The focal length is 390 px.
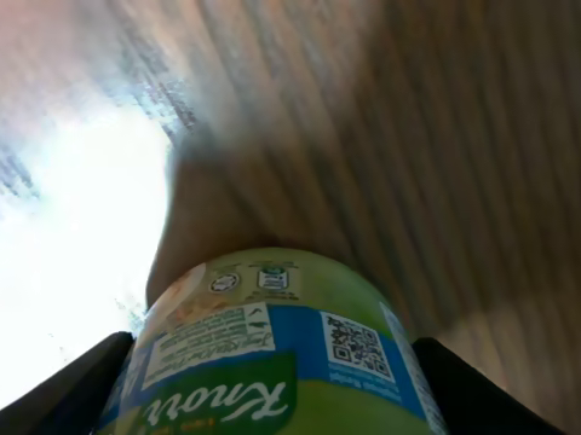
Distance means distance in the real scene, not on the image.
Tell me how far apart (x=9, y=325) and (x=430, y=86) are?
12.3 cm

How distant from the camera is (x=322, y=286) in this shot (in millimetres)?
79

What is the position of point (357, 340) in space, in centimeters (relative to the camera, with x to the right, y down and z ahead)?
(1.2, 2.1, 6.8)

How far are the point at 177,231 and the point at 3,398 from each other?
0.254ft

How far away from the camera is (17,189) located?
0.294ft

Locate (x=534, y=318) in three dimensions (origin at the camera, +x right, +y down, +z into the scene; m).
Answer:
(0.068, 0.028, 0.111)

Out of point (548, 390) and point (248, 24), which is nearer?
point (248, 24)

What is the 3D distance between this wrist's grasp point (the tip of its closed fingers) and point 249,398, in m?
0.04

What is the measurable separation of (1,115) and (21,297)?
4.7cm

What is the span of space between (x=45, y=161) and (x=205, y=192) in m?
0.04

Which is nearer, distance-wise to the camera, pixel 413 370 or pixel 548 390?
pixel 413 370

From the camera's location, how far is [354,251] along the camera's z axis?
3.96 inches

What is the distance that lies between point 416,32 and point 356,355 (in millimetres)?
66

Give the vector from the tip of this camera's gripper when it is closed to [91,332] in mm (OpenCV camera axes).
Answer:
(-50, -2, 10)

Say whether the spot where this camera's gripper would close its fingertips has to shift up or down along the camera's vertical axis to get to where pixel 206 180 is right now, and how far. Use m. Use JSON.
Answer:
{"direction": "up", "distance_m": 0.043}

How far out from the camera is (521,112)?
90 mm

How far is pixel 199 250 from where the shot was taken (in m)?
0.10

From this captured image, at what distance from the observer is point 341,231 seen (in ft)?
0.32

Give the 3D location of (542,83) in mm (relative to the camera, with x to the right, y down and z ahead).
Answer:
(56, -30, 88)

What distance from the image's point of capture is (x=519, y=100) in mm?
89

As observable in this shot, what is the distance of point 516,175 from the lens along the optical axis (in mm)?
96

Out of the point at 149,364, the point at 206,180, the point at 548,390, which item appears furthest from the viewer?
the point at 548,390

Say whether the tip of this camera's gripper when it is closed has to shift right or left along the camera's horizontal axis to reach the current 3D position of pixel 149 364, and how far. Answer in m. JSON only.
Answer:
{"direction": "left", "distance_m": 0.020}

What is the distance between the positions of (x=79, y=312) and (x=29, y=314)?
0.01 meters

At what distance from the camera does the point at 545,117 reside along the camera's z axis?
9.1cm

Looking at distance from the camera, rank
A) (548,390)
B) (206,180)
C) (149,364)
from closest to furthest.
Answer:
(149,364), (206,180), (548,390)
